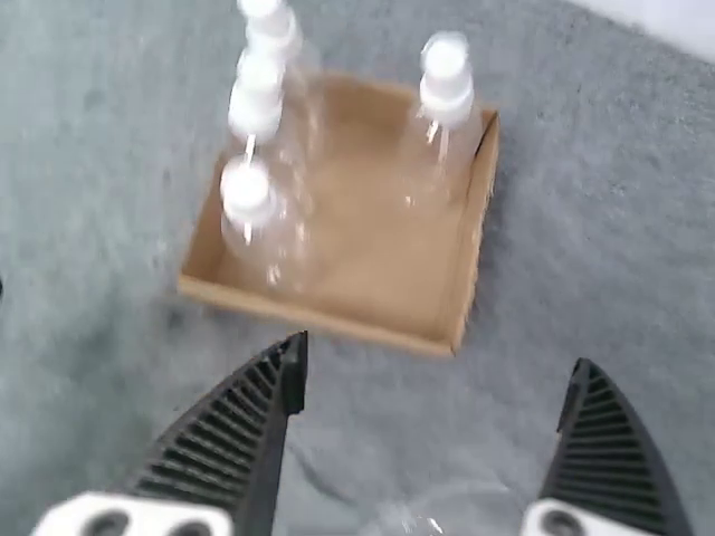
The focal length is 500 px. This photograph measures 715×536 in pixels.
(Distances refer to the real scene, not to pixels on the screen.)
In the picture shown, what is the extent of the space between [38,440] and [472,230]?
0.932ft

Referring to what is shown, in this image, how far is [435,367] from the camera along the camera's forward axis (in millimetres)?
313

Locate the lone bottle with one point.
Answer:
[447, 79]

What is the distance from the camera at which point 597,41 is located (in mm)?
394

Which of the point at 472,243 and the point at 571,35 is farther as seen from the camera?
the point at 571,35

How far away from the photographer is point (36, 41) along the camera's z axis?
39.5 centimetres

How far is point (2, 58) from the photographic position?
39.0 centimetres

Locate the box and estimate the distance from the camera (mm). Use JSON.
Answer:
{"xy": [325, 319], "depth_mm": 273}

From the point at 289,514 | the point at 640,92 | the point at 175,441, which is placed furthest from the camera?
the point at 640,92

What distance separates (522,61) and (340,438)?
1.002 ft

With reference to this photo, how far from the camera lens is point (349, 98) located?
322 millimetres

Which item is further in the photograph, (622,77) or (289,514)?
(622,77)

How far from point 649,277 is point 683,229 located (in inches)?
1.76

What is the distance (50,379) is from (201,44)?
0.868 ft

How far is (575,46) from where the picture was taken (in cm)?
39.3

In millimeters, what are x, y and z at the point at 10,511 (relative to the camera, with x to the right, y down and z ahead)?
(-204, 139, 284)

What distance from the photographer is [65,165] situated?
357mm

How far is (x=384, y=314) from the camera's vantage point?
0.322 meters

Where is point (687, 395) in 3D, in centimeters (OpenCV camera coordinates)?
(19.6, 7.8, 30.9)
